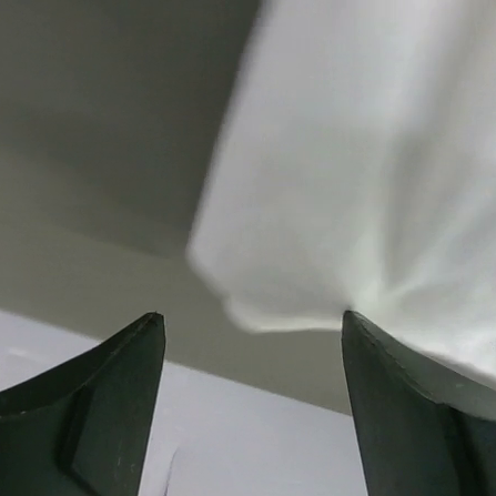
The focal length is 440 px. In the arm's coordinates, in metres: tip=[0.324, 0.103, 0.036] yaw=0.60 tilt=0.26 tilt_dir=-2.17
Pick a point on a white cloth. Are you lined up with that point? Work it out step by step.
White cloth: pixel (404, 176)
Spot straight below the gripper: (251, 321)
Error right in the image ≈ 0.034 m
Error up in the image ≈ 0.059 m
Image right, in the arm's axes = (cos(yaw), sin(yaw)) = (cos(0.60), sin(0.60)) = (0.825, 0.565)
Image up, in the arm's axes = (-sin(yaw), cos(yaw)) = (-0.565, 0.825)
Move = error right × image right + error up × image up = 0.034 × (0.825, 0.565) + 0.059 × (-0.565, 0.825) = (-0.005, 0.068) m
New position = tip + move = (0.324, 0.103) + (-0.005, 0.068) = (0.319, 0.171) m
Distance to move = √((-0.005)² + 0.068²) = 0.068 m
Lined up (within 0.02 m)? 0.068 ≥ 0.02, so no
